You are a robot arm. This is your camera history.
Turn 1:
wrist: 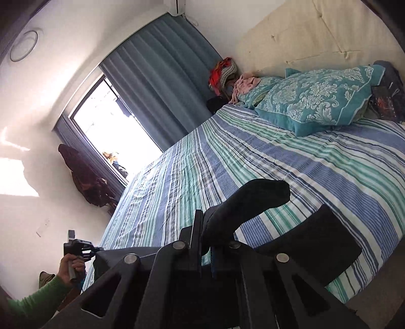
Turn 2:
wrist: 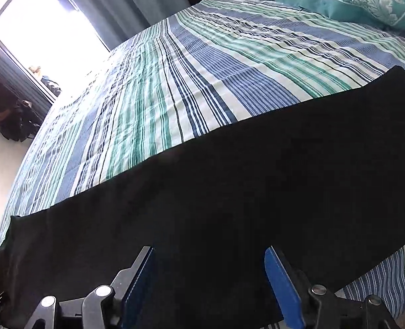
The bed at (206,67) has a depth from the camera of 0.4 meters.
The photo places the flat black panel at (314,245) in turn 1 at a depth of 0.2 meters.
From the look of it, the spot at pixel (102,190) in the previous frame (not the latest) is 2.3 meters from the camera.
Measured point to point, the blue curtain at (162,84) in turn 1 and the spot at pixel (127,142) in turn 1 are 1.6 meters apart.
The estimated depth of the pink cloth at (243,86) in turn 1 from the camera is 1.2 meters.
